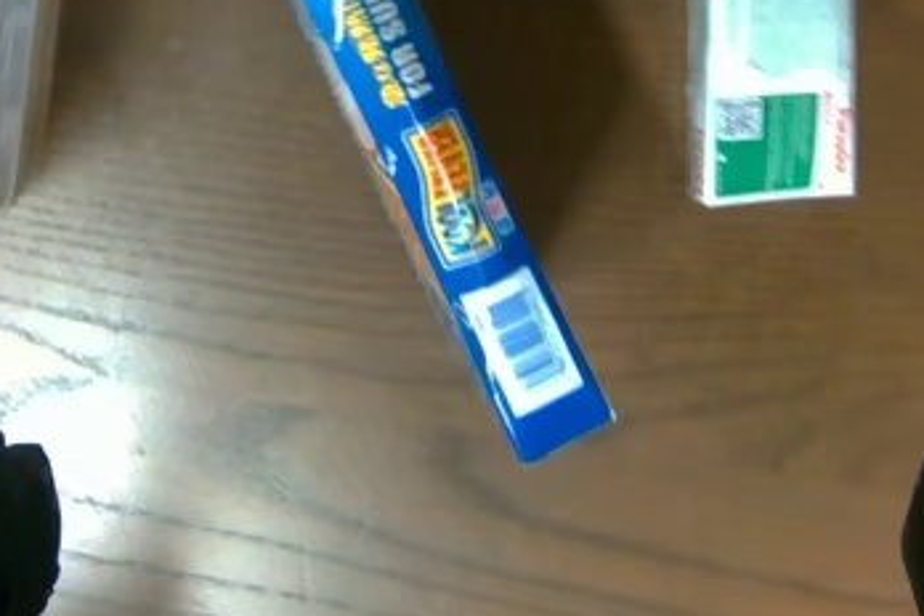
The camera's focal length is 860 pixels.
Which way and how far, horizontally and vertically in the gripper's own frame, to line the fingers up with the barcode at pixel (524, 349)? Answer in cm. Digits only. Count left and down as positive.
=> -1.0, 4.6
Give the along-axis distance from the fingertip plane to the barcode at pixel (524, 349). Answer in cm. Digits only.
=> 10.1
